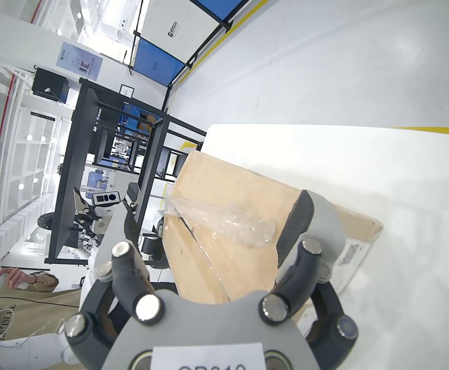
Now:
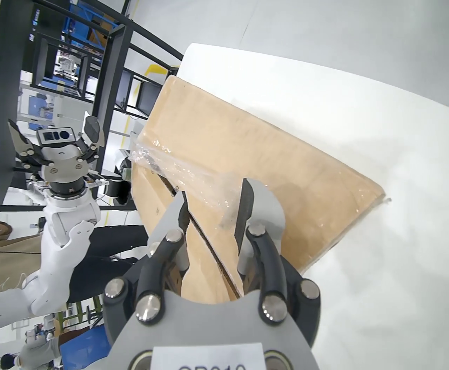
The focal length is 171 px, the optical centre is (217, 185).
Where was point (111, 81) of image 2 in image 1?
[153, 156]
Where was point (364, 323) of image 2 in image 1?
[402, 366]
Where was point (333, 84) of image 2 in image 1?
[318, 134]
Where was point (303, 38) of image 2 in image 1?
[305, 102]
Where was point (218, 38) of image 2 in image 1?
[236, 115]
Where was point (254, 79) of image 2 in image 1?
[259, 141]
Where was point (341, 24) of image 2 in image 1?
[336, 84]
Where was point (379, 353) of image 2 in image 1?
out of view
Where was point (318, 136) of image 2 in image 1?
[315, 177]
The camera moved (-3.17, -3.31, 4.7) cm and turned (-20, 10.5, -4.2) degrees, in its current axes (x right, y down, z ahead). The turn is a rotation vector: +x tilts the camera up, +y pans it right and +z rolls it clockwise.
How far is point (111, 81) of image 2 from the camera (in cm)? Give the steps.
In image 1: (153, 156)
Lens distortion: too large to triangulate
Estimated depth ≈ 61.3 cm
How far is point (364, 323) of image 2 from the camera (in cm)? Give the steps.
In image 1: (402, 366)
Lens distortion: too large to triangulate
Estimated depth ≈ 20.3 cm
